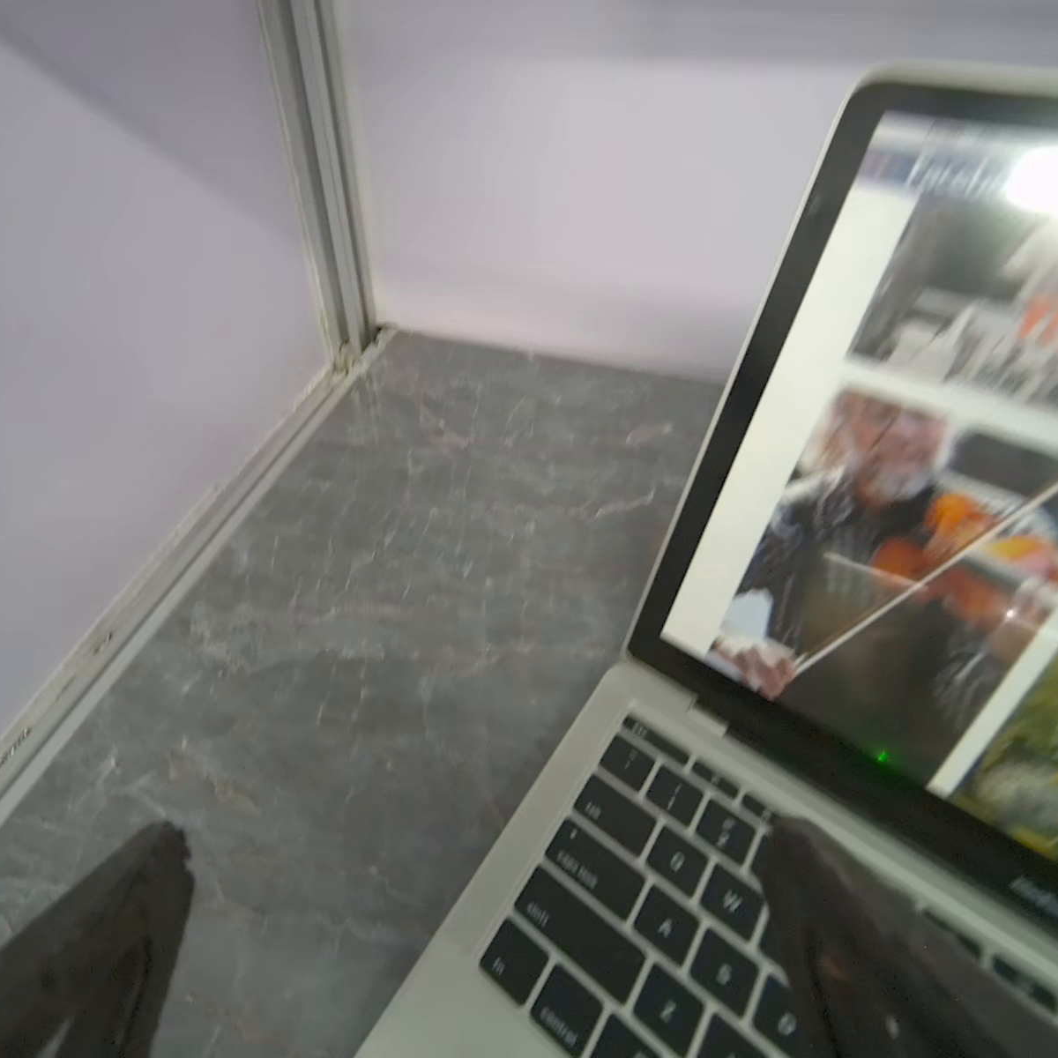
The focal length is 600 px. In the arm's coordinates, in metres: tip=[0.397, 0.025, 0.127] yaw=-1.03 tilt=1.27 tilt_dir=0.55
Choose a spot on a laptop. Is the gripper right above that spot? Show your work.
Laptop: at (964, 637)
Spot straight below the gripper: (475, 1011)
Gap right in the picture: about 0.162 m
Gap up in the picture: about 0.081 m
Picture right, in the arm's axes = (cos(yaw), sin(yaw)) = (cos(-1.03), sin(-1.03)) = (0.515, -0.857)
Picture up, in the arm's axes = (-sin(yaw), cos(yaw)) = (0.857, 0.515)
Move = gap right * picture right + gap up * picture up = 0.162 * (0.515, -0.857) + 0.081 * (0.857, 0.515) = (0.153, -0.097) m
Target = tip + move = (0.397, 0.025) + (0.153, -0.097) = (0.550, -0.072) m
Distance to move = sqrt(0.153^2 + (-0.097)^2) = 0.181 m
Lined up (within 0.02 m)? 0.181 >= 0.02, so no
